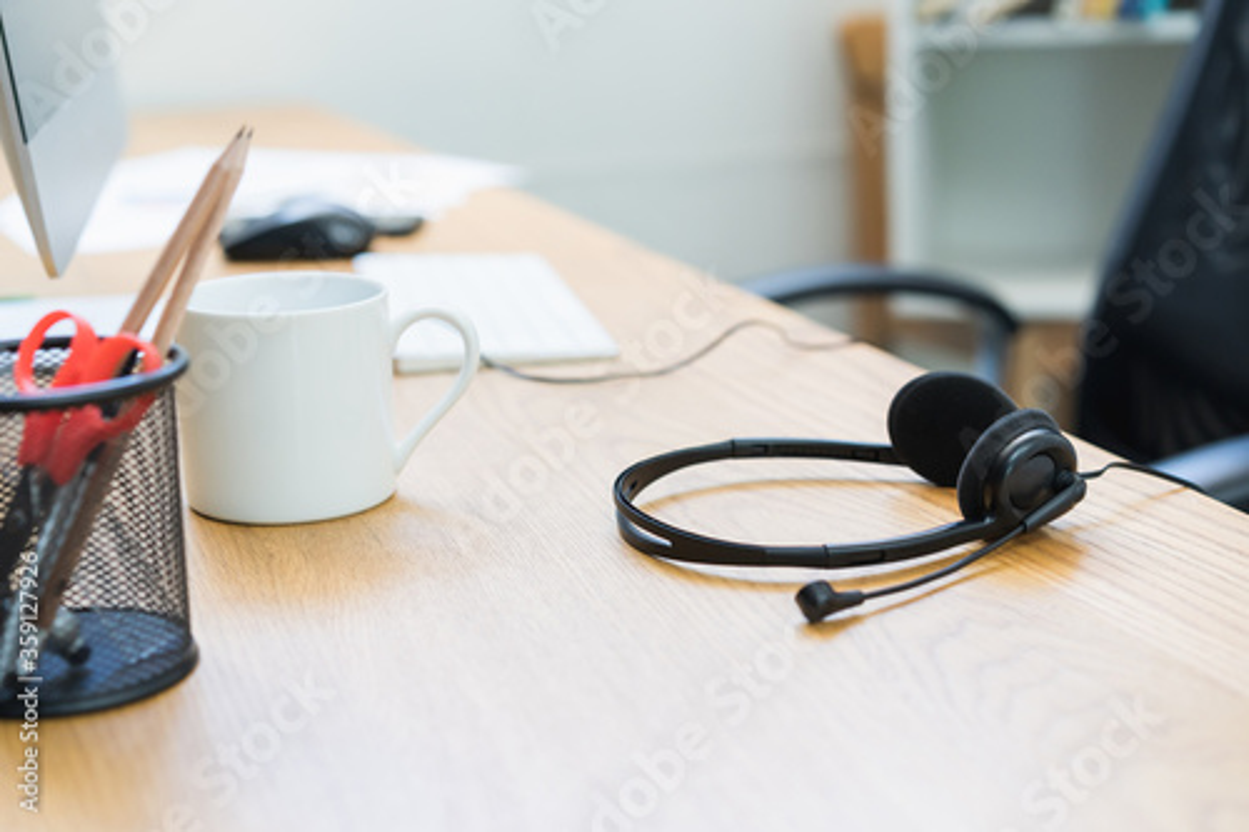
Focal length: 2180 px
1. Is the white keyboard located at x=490, y=306 less than 23 inches from the camera?
no
2. the depth at point x=208, y=515? Give it in inches.
approximately 34.9 inches
3. Give me the range from the camera to the black headset located at x=920, y=438. Give it in inches.
approximately 35.9 inches
4. Which of point x=530, y=635 or the computer mouse located at x=301, y=233 is the shorter distance from the camera?
point x=530, y=635
5. What's the distance to the headset headband located at x=778, y=555 from the camera position? Give it in inches.
approximately 32.4 inches
6. Work out how far the white ceramic mug located at x=298, y=396 is from the computer mouse located at x=301, y=233. Give it in inches.
approximately 20.0 inches
7. What is the depth value of the white ceramic mug located at x=298, y=396? Give it in inches.
approximately 33.8 inches
